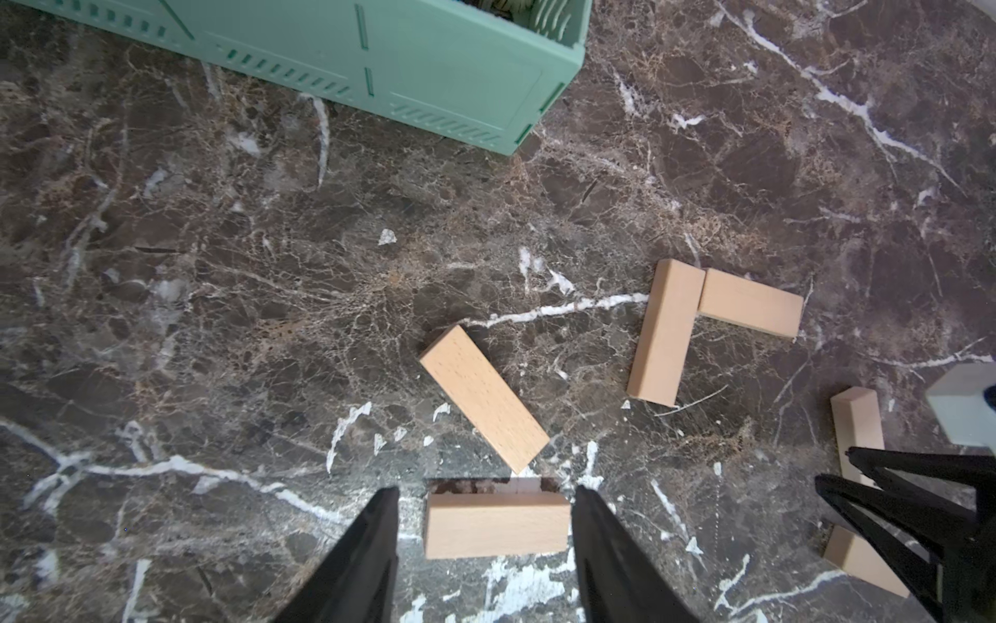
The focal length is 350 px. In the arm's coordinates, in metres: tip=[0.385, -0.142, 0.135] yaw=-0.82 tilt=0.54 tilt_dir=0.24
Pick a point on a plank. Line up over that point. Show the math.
Plank: at (454, 362)
Where the gripper would land: (431, 398)
Error right in the image ≈ 0.011 m
Error up in the image ≈ 0.022 m
Image right, in the arm's axes = (cos(yaw), sin(yaw)) = (cos(-0.82), sin(-0.82)) = (0.682, -0.731)
Image up, in the arm's axes = (-sin(yaw), cos(yaw)) = (0.731, 0.682)
Move = error right × image right + error up × image up = 0.011 × (0.682, -0.731) + 0.022 × (0.731, 0.682) = (0.024, 0.007) m
Goal = tip + move = (0.385, -0.142) + (0.024, 0.007) = (0.409, -0.135) m
Length of the move = √(0.024² + 0.007²) = 0.025 m
Lined up before moving (within 0.02 m)? 0.025 ≥ 0.02, so no
